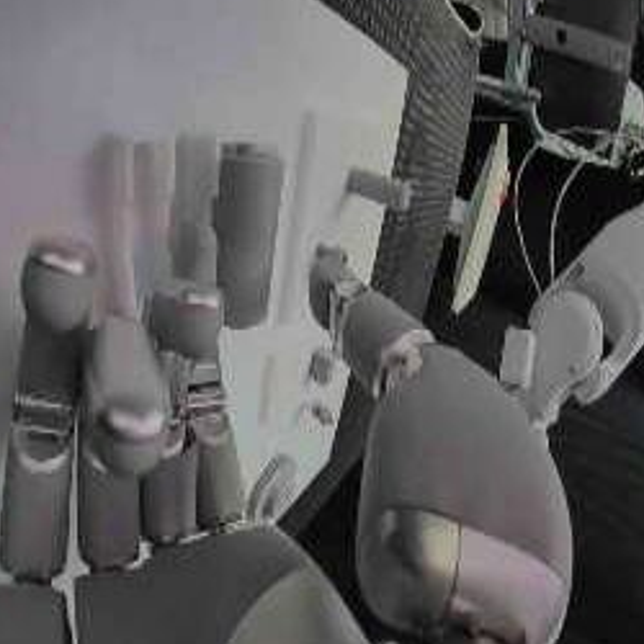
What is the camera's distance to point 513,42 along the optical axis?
89.0cm

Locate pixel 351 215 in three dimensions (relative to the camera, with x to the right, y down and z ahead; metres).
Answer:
(0.024, -0.065, 0.262)

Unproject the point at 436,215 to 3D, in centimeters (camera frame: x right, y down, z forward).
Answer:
(19.3, -14.0, 55.8)

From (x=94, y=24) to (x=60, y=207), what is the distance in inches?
1.94

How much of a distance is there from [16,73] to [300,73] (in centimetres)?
13.7

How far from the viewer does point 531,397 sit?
33.9 centimetres

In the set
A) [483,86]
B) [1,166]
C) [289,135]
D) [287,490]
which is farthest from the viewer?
[483,86]

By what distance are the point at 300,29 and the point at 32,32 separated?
0.427ft

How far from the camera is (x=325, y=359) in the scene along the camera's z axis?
27.1 centimetres

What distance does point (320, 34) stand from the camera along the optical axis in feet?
0.56

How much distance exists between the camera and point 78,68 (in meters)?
0.08

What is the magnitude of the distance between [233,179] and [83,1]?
0.07 m

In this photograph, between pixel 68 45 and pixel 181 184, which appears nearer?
pixel 68 45

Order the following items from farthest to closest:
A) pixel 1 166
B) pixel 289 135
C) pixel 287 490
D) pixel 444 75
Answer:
pixel 444 75, pixel 287 490, pixel 289 135, pixel 1 166

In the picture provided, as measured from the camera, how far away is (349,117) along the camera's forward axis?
0.22 m

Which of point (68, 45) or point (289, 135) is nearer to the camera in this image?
point (68, 45)

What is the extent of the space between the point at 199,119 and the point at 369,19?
169 millimetres

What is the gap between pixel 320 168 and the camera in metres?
0.20

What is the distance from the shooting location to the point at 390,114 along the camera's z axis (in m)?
0.28

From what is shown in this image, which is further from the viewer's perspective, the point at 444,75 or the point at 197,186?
the point at 444,75

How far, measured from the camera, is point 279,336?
0.760 ft

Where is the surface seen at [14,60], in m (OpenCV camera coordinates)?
(-0.082, -0.061, 0.059)

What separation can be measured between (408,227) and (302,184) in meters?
0.27
